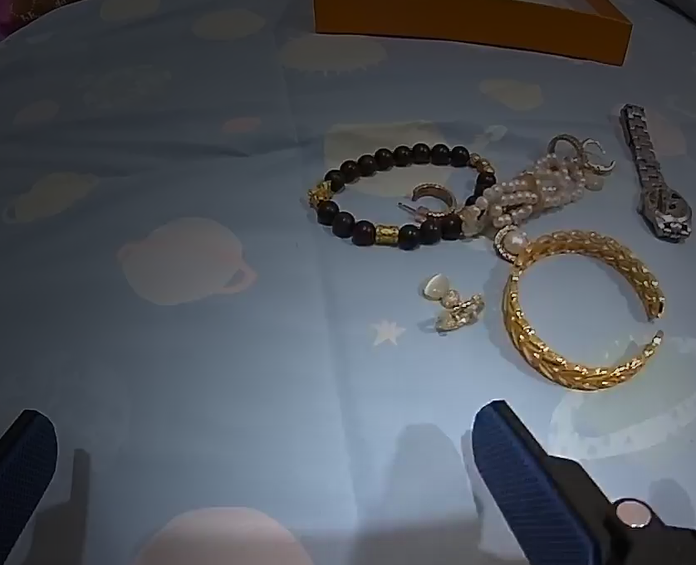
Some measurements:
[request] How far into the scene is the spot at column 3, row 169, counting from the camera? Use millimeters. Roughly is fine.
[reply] ~207 millimeters.
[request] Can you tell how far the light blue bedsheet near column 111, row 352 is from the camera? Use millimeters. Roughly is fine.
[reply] ~145 millimeters.
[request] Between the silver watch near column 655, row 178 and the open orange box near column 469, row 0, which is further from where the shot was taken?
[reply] The open orange box.
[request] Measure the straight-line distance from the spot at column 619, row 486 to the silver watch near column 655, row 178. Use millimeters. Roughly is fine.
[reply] ~143 millimeters.
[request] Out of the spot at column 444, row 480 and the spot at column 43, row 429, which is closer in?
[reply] The spot at column 43, row 429.
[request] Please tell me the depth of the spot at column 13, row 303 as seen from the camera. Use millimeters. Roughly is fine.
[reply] ~155 millimeters.
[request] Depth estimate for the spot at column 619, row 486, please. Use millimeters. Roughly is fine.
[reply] ~119 millimeters.
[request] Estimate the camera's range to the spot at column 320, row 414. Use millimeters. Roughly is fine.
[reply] ~136 millimeters.
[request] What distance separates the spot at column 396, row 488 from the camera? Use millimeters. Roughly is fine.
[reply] ~123 millimeters.
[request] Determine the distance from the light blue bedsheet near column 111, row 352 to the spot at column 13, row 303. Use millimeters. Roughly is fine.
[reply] ~50 millimeters.
